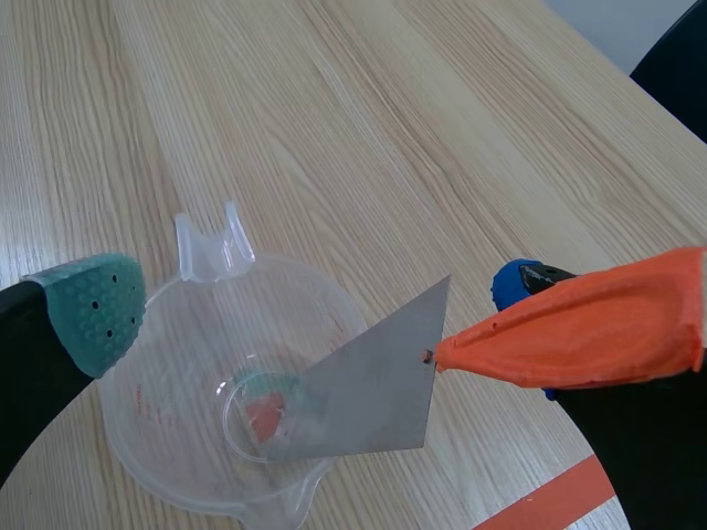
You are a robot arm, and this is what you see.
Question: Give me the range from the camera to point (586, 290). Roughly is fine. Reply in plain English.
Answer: Maybe 7cm.

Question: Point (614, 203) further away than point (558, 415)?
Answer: yes

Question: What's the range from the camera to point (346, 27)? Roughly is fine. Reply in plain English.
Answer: The depth is 40cm.

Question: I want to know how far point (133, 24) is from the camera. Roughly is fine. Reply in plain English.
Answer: It's roughly 39cm from the lens.

